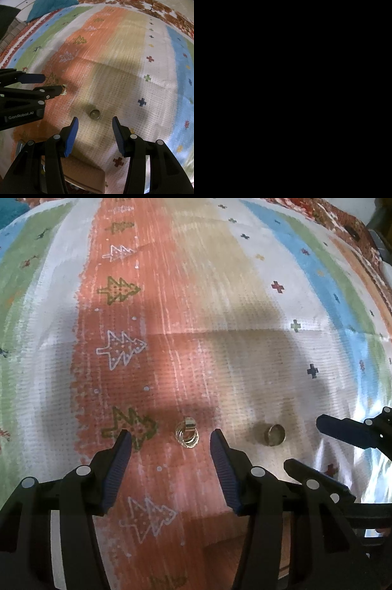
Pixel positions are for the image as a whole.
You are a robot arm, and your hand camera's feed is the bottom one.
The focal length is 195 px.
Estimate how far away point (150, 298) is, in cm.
17.4
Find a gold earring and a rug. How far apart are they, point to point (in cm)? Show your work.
Gold earring: at (186, 438), depth: about 14.3 cm
Rug: at (231, 273), depth: about 19.5 cm
Difference in the image plane: about 18.3 cm
Depth difference = 19.5 - 14.3 = 5.2 cm
Distance = sqrt(difference in the image plane^2 + depth difference^2) = sqrt(18.3^2 + 5.2^2) = 19.0 cm
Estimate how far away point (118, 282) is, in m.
0.175
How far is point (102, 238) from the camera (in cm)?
19.4
